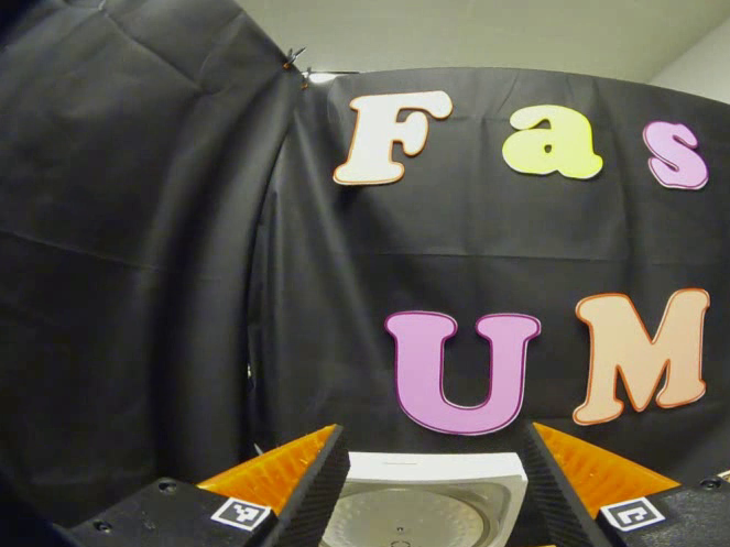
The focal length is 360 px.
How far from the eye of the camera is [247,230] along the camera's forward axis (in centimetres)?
73.7

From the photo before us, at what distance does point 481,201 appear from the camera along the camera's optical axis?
688 millimetres

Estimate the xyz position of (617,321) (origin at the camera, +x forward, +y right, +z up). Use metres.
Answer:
(0.532, 0.466, -0.108)

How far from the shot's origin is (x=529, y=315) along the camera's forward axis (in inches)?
23.79

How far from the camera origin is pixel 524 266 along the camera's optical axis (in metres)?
0.63

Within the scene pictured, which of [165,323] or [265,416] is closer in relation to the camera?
[165,323]

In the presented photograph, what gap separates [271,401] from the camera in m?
0.71

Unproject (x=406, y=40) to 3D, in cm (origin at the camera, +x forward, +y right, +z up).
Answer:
(96.8, 9.5, 91.8)

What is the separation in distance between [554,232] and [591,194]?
0.14 m

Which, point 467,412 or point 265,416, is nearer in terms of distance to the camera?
point 467,412

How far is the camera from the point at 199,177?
24.44 inches

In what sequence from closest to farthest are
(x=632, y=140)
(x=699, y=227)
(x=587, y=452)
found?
(x=587, y=452) → (x=699, y=227) → (x=632, y=140)

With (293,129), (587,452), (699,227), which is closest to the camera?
(587,452)

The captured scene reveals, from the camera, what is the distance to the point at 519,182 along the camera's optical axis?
2.192 ft

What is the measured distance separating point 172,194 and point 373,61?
841 mm

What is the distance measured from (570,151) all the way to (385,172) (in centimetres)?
43.1

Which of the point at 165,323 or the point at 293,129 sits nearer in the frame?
the point at 165,323

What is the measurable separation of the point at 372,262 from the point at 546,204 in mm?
392

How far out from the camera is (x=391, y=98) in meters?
0.85

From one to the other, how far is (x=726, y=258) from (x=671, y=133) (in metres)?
0.38

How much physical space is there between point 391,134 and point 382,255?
14.13 inches

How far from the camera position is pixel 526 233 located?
638mm

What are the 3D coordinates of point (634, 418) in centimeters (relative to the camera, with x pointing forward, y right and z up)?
(48.9, 51.4, -33.9)
